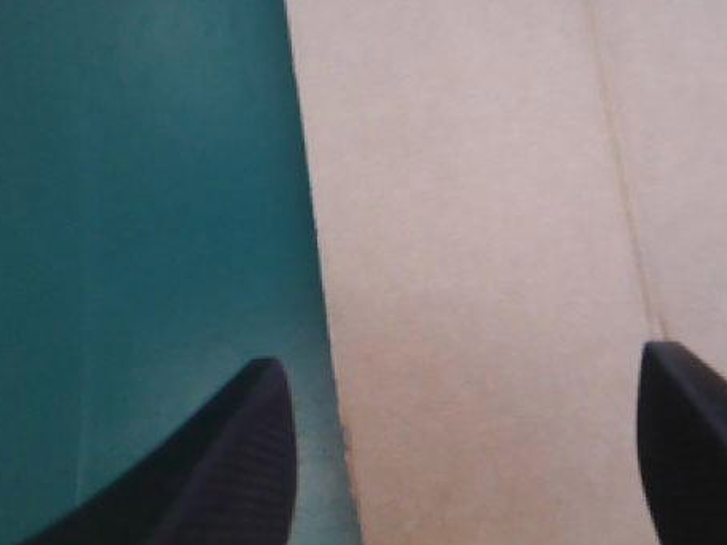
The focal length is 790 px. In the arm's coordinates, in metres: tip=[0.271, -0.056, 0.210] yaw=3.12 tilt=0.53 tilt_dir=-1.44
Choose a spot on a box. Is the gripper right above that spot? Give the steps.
Box: pixel (477, 257)
Where the gripper would land: (499, 365)
Offset right in the image ≈ -0.006 m
Offset up in the image ≈ 0.036 m
Image right, in the arm's axes = (cos(yaw), sin(yaw)) = (cos(3.12), sin(3.12)) = (-1.000, 0.022)
Image up, in the arm's axes = (-sin(yaw), cos(yaw)) = (-0.022, -1.000)
Move = offset right · image right + offset up · image up = -0.006 · (-1.000, 0.022) + 0.036 · (-0.022, -1.000) = (0.005, -0.036) m
Target = tip + move = (0.271, -0.056) + (0.005, -0.036) = (0.276, -0.092) m
Distance to move = √(0.005² + (-0.036)²) = 0.036 m
Lined up (within 0.02 m)? 0.036 ≥ 0.02, so no
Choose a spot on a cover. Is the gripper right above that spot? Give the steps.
Cover: pixel (109, 145)
Where the gripper would land: (499, 365)
Offset right in the image ≈ -0.141 m
Offset up in the image ≈ 0.082 m
Image right, in the arm's axes = (cos(yaw), sin(yaw)) = (cos(3.12), sin(3.12)) = (-1.000, 0.022)
Image up, in the arm's axes = (-sin(yaw), cos(yaw)) = (-0.022, -1.000)
Move = offset right · image right + offset up · image up = -0.141 · (-1.000, 0.022) + 0.082 · (-0.022, -1.000) = (0.139, -0.085) m
Target = tip + move = (0.271, -0.056) + (0.139, -0.085) = (0.410, -0.141) m
Distance to move = √(0.139² + (-0.085)²) = 0.163 m
Lined up (within 0.02 m)? 0.163 ≥ 0.02, so no
